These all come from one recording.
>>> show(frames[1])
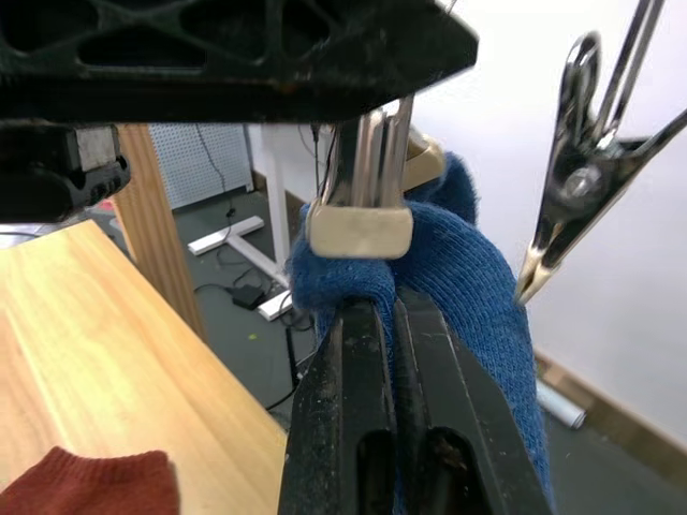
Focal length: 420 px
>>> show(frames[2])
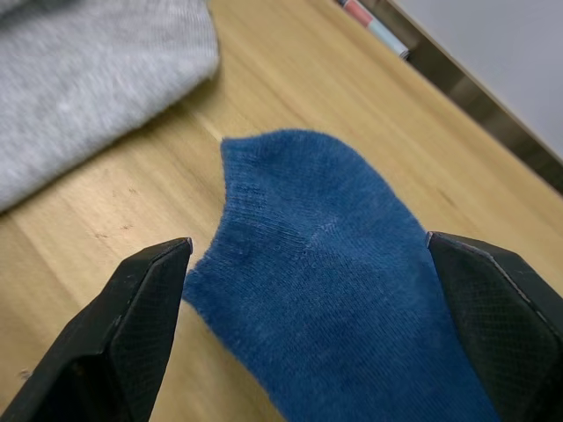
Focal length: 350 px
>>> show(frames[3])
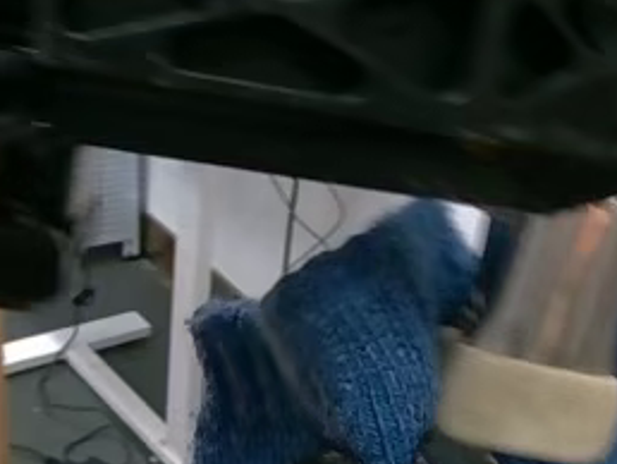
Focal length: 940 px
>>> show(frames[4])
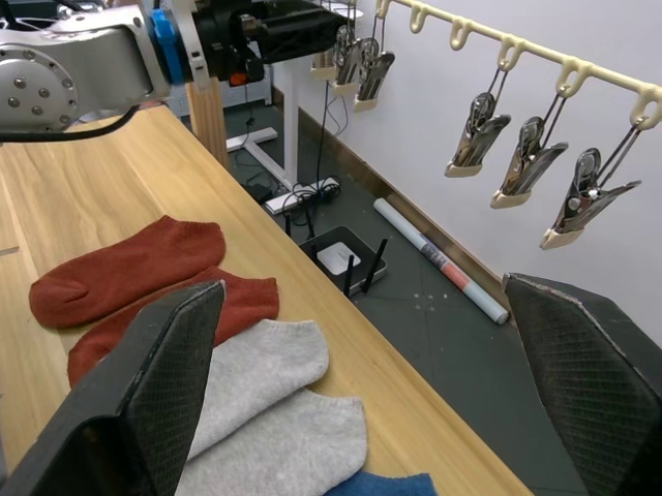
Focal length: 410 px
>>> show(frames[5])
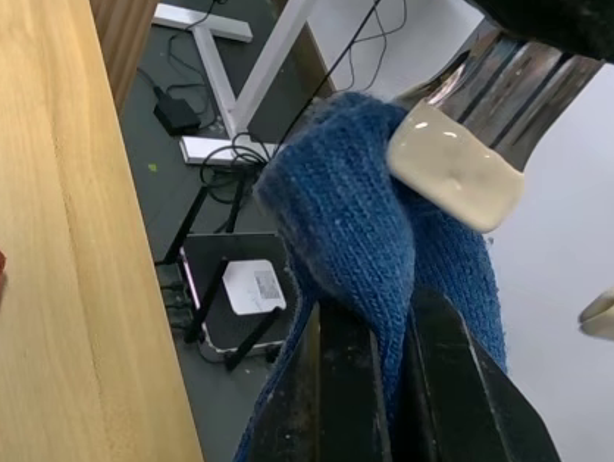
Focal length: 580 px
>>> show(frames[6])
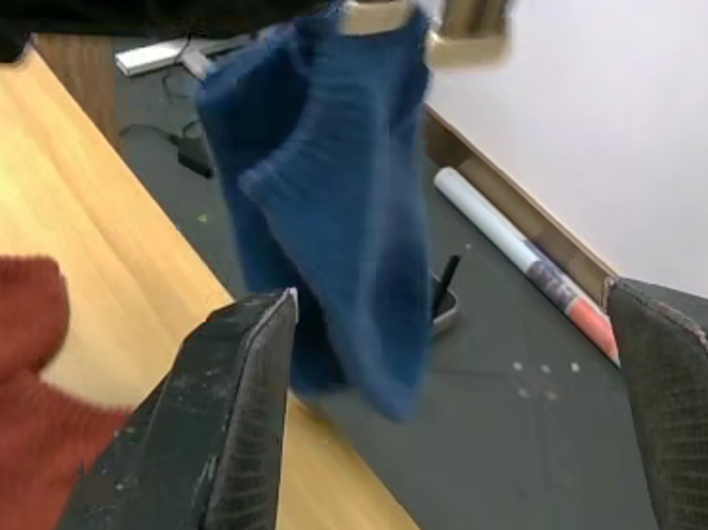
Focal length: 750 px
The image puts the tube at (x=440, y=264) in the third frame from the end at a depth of 1267 mm.
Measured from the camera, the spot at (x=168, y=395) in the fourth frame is 69 mm away.
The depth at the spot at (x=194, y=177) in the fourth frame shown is 526 mm.
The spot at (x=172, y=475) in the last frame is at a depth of 65 mm.
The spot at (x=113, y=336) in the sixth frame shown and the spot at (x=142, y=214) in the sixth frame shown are 78 mm apart.
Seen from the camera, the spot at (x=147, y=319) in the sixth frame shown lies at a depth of 340 mm.
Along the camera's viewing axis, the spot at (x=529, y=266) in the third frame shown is 106 mm out.
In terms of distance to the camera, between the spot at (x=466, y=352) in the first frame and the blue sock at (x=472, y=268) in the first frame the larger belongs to the blue sock at (x=472, y=268) in the first frame.
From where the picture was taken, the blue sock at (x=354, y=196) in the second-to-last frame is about 79 mm away.
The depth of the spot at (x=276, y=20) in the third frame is 80 mm.
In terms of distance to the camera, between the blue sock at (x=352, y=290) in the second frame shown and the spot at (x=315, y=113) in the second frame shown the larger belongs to the spot at (x=315, y=113) in the second frame shown.
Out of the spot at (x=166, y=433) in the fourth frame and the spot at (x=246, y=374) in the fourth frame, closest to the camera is the spot at (x=166, y=433) in the fourth frame.
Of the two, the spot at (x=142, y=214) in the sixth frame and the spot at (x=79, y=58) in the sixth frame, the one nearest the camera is the spot at (x=142, y=214) in the sixth frame.
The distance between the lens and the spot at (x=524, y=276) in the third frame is 106 mm.
